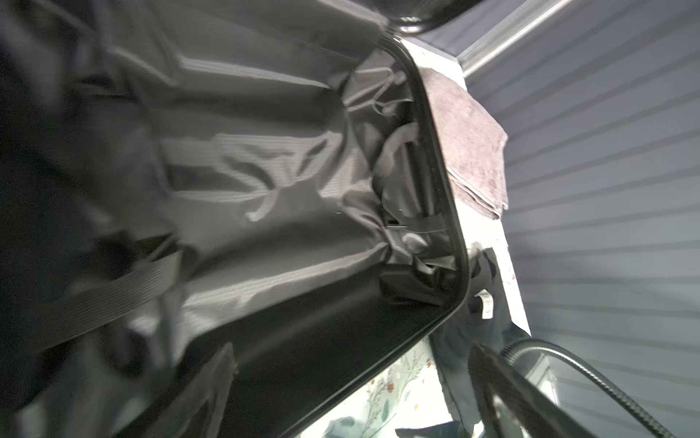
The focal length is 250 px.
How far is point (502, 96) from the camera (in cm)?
62.9
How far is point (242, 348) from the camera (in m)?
0.216
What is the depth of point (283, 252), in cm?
25.7
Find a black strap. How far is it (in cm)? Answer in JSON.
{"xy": [62, 320], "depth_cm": 12.3}
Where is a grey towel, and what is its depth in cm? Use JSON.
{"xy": [472, 137], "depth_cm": 51.7}
